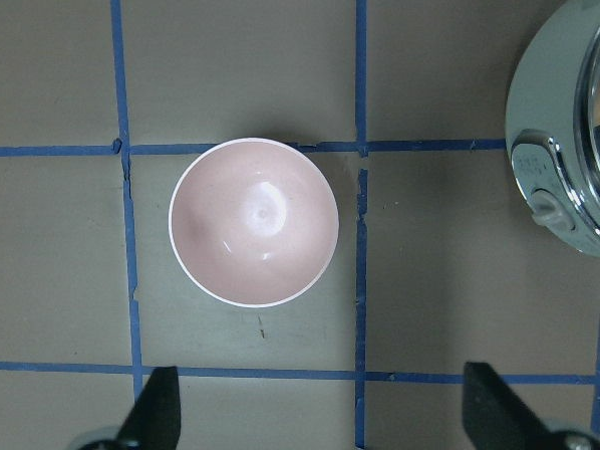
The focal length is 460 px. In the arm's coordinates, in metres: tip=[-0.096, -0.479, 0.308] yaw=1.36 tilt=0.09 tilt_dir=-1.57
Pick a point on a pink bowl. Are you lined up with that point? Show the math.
Pink bowl: at (255, 219)
Spot straight below the gripper: (320, 237)
Offset right in the image ≈ -0.066 m
Offset up in the image ≈ 0.010 m
Image right, in the arm's axes = (cos(yaw), sin(yaw)) = (cos(1.36), sin(1.36)) = (0.209, 0.978)
Image up, in the arm's axes = (-sin(yaw), cos(yaw)) = (-0.978, 0.209)
Move = offset right × image right + offset up × image up = -0.066 × (0.209, 0.978) + 0.010 × (-0.978, 0.209) = (-0.024, -0.062) m
Target = tip + move = (-0.096, -0.479) + (-0.024, -0.062) = (-0.120, -0.541) m
Length of the move = √((-0.024)² + (-0.062)²) = 0.066 m
Lined up (within 0.02 m)? 0.066 ≥ 0.02, so no
